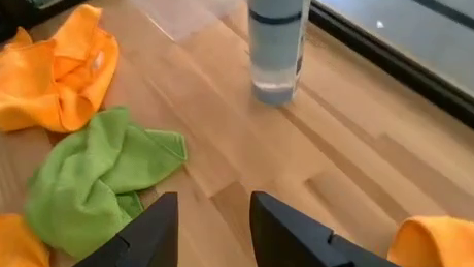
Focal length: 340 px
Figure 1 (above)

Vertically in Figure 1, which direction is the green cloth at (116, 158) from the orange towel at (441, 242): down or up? Up.
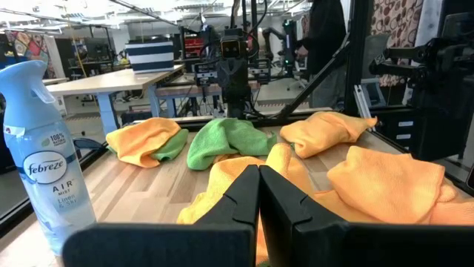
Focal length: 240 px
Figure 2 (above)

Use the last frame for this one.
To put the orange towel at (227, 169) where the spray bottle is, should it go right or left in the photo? Left.
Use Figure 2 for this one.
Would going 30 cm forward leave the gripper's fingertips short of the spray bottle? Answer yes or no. No.
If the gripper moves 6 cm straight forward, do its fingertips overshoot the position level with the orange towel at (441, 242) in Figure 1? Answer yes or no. No.
